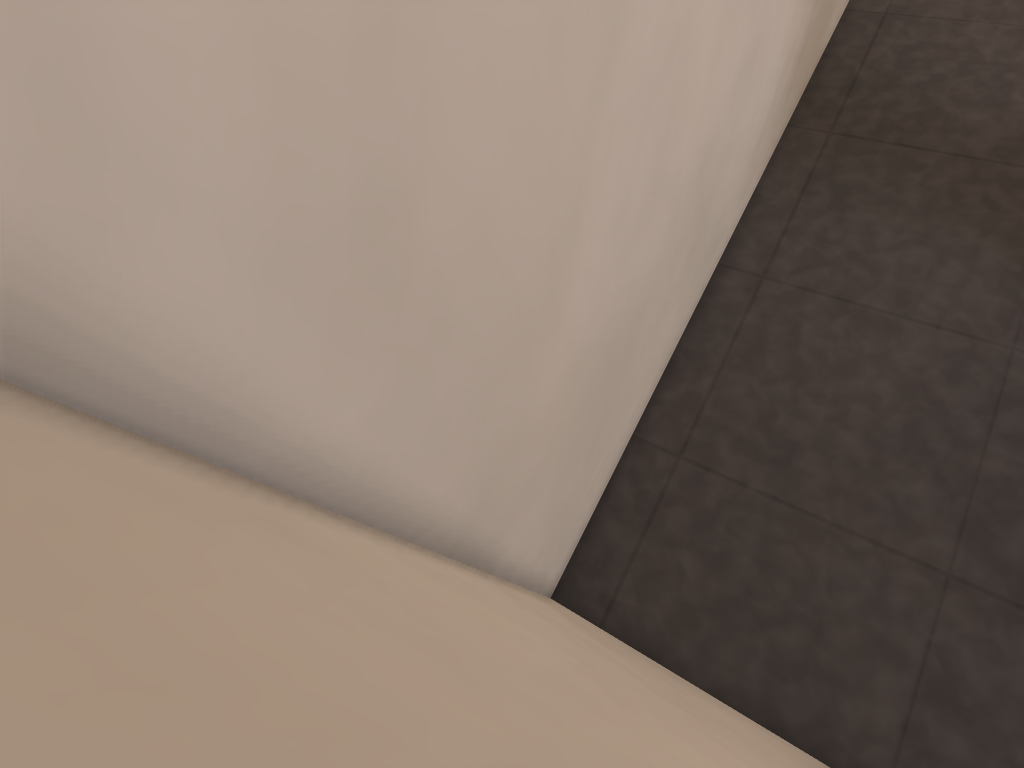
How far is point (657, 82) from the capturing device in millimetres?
462

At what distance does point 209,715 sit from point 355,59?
8.33 inches

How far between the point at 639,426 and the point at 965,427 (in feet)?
1.848

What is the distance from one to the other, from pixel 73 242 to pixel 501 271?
0.784 feet

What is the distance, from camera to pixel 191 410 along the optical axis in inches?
7.57

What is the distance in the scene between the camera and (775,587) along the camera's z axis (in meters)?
0.901

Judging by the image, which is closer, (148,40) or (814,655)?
(148,40)

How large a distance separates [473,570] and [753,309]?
2.962 feet

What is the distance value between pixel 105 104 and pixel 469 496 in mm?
363

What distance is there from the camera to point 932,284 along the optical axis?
1.063m

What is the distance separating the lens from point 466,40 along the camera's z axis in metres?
0.241

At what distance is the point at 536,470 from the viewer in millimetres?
591

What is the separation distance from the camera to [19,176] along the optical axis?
0.128 metres

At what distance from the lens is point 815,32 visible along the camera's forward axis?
3.739ft

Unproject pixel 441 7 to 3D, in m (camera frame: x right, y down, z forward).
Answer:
(-0.029, -0.157, 0.221)

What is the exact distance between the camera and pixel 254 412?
0.713 ft

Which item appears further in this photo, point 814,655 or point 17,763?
point 814,655

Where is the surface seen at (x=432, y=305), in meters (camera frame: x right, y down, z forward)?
(-0.045, -0.044, 0.297)

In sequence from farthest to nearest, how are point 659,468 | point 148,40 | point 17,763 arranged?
point 659,468
point 148,40
point 17,763

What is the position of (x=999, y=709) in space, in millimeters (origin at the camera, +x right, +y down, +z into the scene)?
(713, 476, 774)

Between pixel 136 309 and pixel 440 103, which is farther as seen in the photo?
pixel 440 103

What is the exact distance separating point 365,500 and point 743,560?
82.4cm

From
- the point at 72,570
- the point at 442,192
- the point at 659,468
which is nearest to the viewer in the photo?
the point at 72,570
